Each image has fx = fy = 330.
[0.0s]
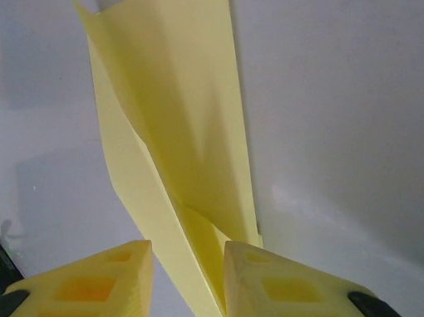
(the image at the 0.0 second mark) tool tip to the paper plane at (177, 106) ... 6.7 centimetres
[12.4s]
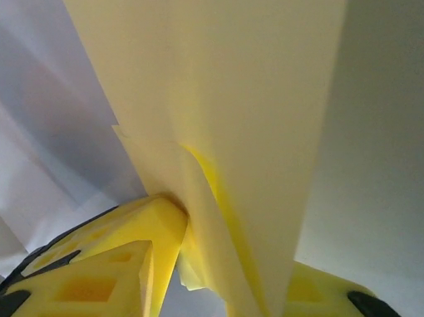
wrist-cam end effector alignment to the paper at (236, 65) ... Right 1.0 centimetres, up 5.4 centimetres
